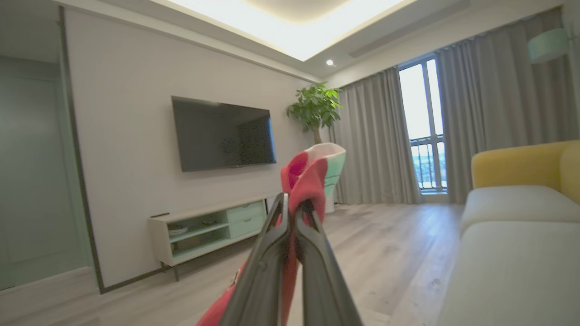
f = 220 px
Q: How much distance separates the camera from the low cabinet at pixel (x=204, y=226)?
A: 207cm
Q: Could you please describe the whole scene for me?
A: This is a bright living room with a wood-look floor, a dark television on a pale wall and a low cabinet beneath it. A leafy green plant stands in the corner near long grey curtains that are partly open at a tall window, and a pale sofa with a yellow section is on the right. In the foreground, the dark jaws of a gripper point into the room with some red material between them.
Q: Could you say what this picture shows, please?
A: It shows a gripper holding something red in a living room with a television, a sofa, a plant and a curtained window.
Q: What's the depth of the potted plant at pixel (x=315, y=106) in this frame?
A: 315cm
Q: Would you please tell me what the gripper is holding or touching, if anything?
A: It is holding a piece of soft-looking red material that has a pale part near the top.
